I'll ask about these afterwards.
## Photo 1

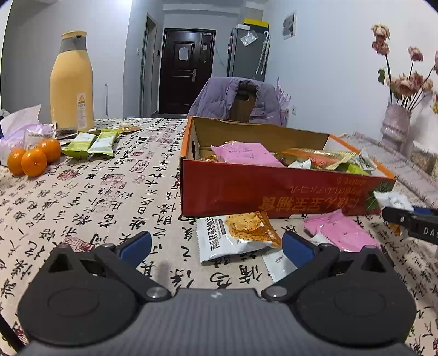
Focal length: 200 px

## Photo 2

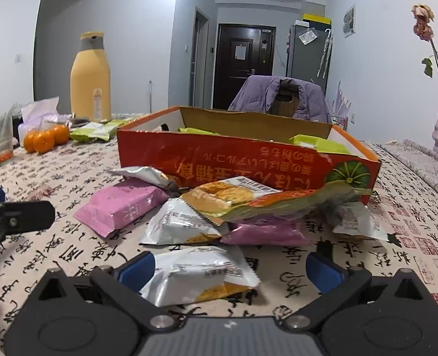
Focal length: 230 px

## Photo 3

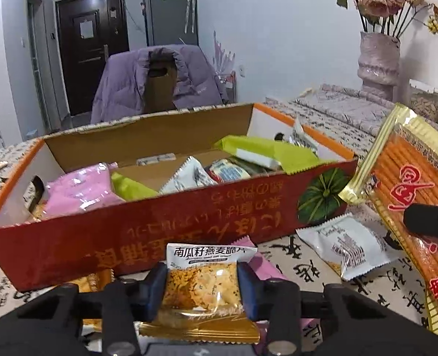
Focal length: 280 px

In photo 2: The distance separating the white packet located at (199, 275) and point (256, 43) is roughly 495.9 cm.
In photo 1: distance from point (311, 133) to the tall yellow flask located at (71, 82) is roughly 62.0 cm
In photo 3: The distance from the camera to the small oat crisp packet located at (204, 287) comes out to 13.3 cm.
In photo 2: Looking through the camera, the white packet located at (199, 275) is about 12.5 cm away.
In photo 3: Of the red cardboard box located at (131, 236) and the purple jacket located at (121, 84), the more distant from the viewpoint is the purple jacket.
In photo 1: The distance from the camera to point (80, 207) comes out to 21.2 cm.
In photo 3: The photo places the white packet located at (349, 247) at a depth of 19.1 cm.
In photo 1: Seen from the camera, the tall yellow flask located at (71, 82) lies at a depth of 39.0 cm.
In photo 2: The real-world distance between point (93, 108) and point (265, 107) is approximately 90.7 cm.
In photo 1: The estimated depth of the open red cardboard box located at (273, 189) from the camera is 21.5 cm.
